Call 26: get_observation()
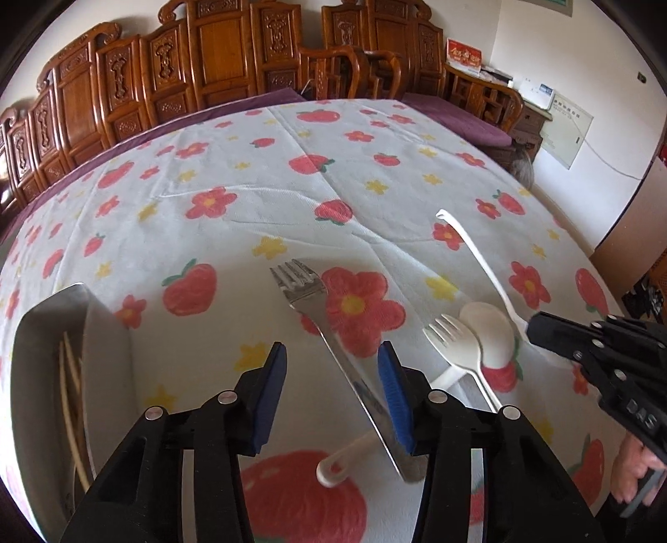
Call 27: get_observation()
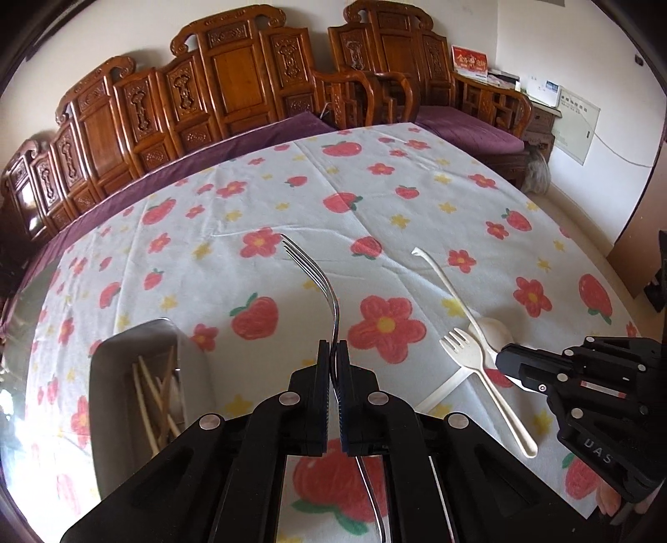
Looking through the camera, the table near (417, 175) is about 0.380 m away.
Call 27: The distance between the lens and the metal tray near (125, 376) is 0.198 m.
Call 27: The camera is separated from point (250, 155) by 0.487 m.
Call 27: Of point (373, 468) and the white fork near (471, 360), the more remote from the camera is the white fork near (471, 360).
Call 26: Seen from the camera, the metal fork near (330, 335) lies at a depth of 0.163 m.
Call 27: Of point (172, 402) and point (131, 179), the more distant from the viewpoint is point (131, 179).
